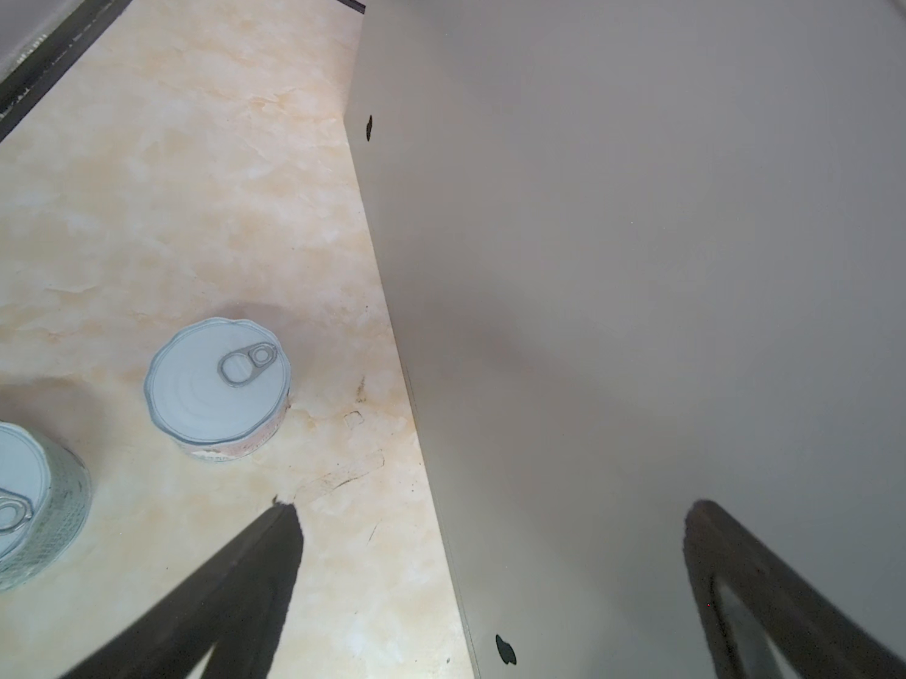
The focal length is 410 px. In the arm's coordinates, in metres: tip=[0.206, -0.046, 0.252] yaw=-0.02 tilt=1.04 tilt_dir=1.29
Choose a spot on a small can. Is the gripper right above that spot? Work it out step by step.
Small can: at (220, 373)
Where the gripper would land: (345, 542)
Offset right in the image ≈ -0.094 m
Offset up in the image ≈ 0.082 m
Image right, in the arm's axes = (cos(yaw), sin(yaw)) = (cos(-0.02), sin(-0.02)) = (1.000, -0.020)
Image up, in the arm's axes = (-sin(yaw), cos(yaw)) = (0.020, 1.000)
Move = offset right × image right + offset up × image up = -0.094 × (1.000, -0.020) + 0.082 × (0.020, 1.000) = (-0.092, 0.084) m
New position = tip + move = (0.206, -0.046) + (-0.092, 0.084) = (0.114, 0.038) m
Distance to move = √((-0.092)² + 0.084²) = 0.125 m
Lined up (within 0.02 m)? 0.125 ≥ 0.02, so no
